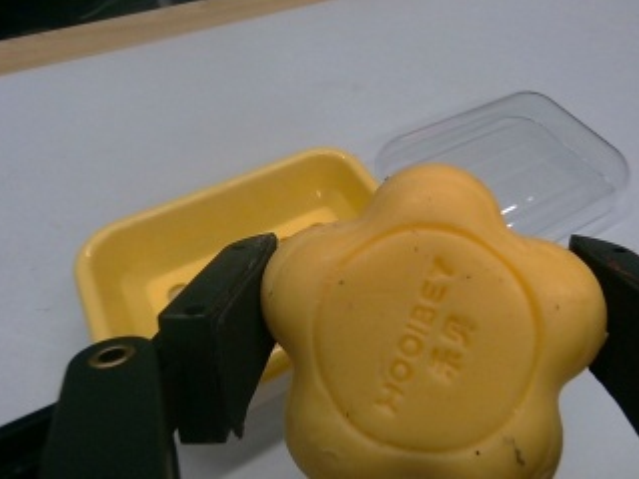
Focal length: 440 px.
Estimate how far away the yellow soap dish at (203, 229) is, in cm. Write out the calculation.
Actual span: about 12.6 cm
Opposite edges: (82, 307), (346, 154)
Span in the image = sqrt((346 - 82)^2 + (307 - 154)^2) = 305 px
Depth = focal length * actual span / span in the image = 440 * 12.6 / 305 = 18.2 cm
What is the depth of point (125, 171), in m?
0.247
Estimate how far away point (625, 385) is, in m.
0.077
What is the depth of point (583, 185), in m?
0.261
